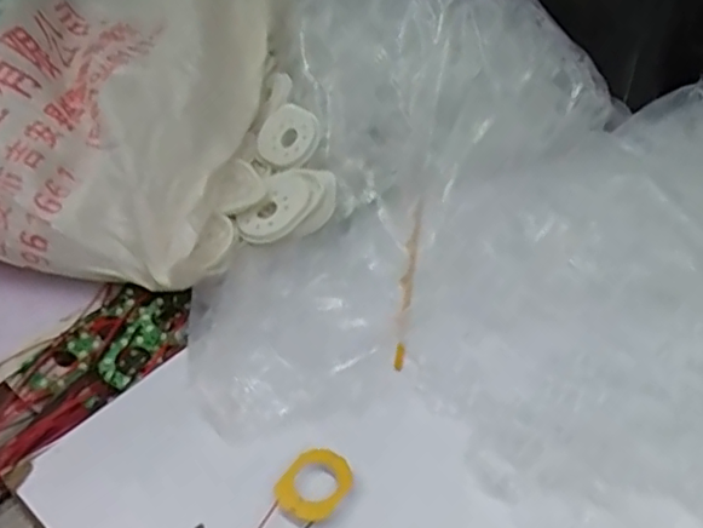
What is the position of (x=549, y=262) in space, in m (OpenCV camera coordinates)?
(0.121, -0.001, 0.424)

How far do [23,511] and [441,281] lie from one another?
10.73 inches

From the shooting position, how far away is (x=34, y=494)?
35.8 cm

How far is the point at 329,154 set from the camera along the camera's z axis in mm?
505

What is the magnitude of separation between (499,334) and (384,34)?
23.6cm

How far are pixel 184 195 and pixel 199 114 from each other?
0.08m

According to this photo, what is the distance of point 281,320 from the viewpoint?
424 mm

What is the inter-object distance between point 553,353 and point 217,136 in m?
0.27

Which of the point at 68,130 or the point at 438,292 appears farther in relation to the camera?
the point at 68,130

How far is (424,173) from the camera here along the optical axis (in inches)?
19.50

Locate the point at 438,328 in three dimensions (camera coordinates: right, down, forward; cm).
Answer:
(5.3, 3.9, 42.4)

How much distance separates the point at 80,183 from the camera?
18.45 inches

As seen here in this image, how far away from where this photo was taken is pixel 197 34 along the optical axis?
0.53 meters

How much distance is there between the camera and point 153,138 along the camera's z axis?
1.537 feet

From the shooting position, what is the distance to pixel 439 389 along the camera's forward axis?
0.39 m

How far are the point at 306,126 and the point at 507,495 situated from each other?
28.9cm

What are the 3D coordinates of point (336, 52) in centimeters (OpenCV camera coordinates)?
(-1.1, -15.6, 51.5)

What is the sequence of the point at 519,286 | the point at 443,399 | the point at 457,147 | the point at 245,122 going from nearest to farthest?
1. the point at 443,399
2. the point at 519,286
3. the point at 457,147
4. the point at 245,122

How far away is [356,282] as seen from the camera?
0.46 metres

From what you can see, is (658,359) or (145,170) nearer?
(658,359)

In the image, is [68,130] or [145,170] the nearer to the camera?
[145,170]

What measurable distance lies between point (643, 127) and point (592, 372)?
235mm

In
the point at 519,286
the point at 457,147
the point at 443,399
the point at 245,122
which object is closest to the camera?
the point at 443,399
